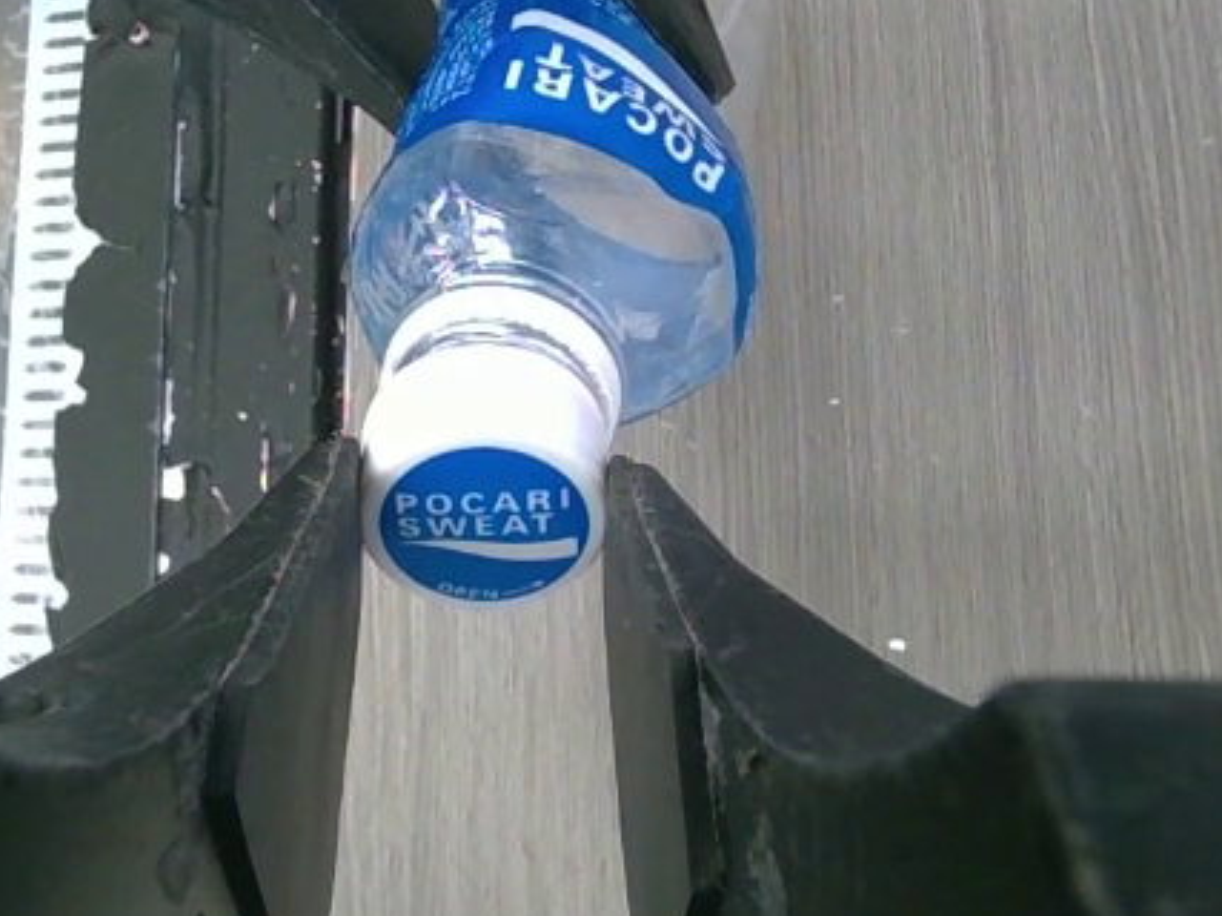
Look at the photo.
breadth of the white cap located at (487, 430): 28 mm
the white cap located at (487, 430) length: 40 mm
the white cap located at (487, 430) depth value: 136 mm
